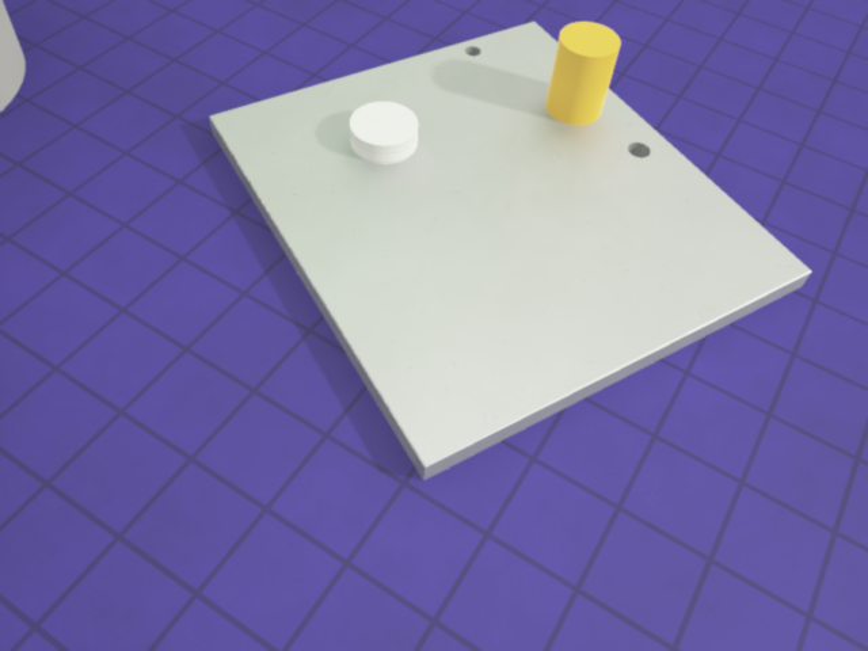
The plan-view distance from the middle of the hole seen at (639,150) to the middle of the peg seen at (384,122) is 12.0 centimeters.
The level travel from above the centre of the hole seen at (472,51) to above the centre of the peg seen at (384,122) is 8.6 centimeters.
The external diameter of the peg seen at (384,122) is 3.1 centimeters.
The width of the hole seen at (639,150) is 1.1 centimeters.
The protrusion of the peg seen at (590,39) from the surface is 3.7 centimeters.
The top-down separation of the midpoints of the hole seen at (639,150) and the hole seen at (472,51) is 10.5 centimeters.
